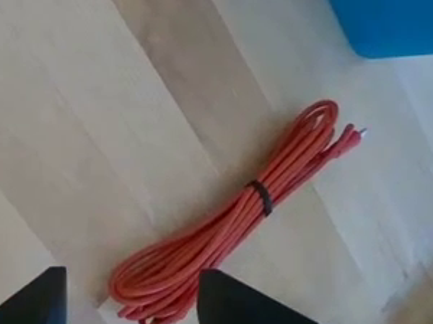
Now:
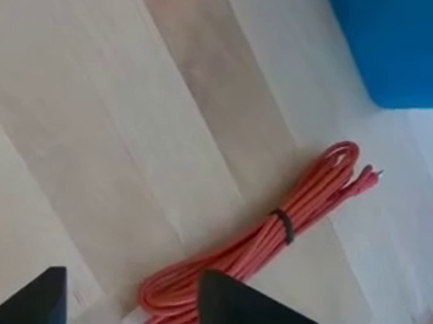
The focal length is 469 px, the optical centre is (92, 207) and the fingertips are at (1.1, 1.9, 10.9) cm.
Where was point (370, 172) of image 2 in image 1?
[352, 131]
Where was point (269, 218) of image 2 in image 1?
[245, 190]
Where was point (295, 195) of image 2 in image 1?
[271, 163]
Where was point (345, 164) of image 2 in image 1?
[324, 125]
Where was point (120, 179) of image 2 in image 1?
[80, 164]
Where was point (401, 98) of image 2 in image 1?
[384, 47]
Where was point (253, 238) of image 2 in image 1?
[229, 214]
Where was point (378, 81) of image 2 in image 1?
[359, 29]
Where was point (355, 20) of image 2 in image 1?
out of view
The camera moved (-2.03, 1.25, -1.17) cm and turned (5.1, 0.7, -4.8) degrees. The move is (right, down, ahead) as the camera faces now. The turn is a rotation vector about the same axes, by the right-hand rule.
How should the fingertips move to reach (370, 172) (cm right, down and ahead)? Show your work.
In image 1: (352, 131)
Lens distortion: small
Without the rotation = (352, 131) rotated by (-5.1, -0.7, 4.8) degrees = (346, 195)
Disparity in x = 346 − 370 = -24 px
Pixels from centre = 346 − 92 = 254 px
Depth = (focal length × move right − pixels from centre × move ahead) / disparity = (469 × (-2.03) − 254 × (-1.17)) / (-24) = (-952.07 − (-297.18)) / (-24) = -654.89 / (-24) = 27.3 cm
Right of the camera = (x − centre x) × depth / focal length = (370 − 92) × 27.3 / 469 = 16.2 cm
Down from the camera = (y − centre y) × depth / focal length = (172 − 207) × 27.3 / 469 = -2.0 cm
Offset = (right, down, depth) − fingertips = (16.2, -2.0, 27.3) − (1.1, 1.9, 10.9) = (15.1, -3.9, 16.4) cm
Between the fingers? no
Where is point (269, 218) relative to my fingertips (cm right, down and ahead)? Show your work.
In image 1: (245, 190)
Lens distortion: small
Without the rotation = (245, 190) rotated by (-5.1, -0.7, 4.8) degrees = (238, 244)
Disparity in x = 238 − 269 = -31 px
Pixels from centre = 238 − 92 = 146 px
Depth = (focal length × move right − pixels from centre × move ahead) / disparity = (469 × (-2.03) − 146 × (-1.17)) / (-31) = (-952.07 − (-170.82)) / (-31) = -781.25 / (-31) = 25.2 cm
Right of the camera = (x − centre x) × depth / focal length = (269 − 92) × 25.2 / 469 = 9.5 cm
Down from the camera = (y − centre y) × depth / focal length = (218 − 207) × 25.2 / 469 = 0.6 cm
Offset = (right, down, depth) − fingertips = (9.5, 0.6, 25.2) − (1.1, 1.9, 10.9) = (8.4, -1.3, 14.3) cm
Between the fingers? no
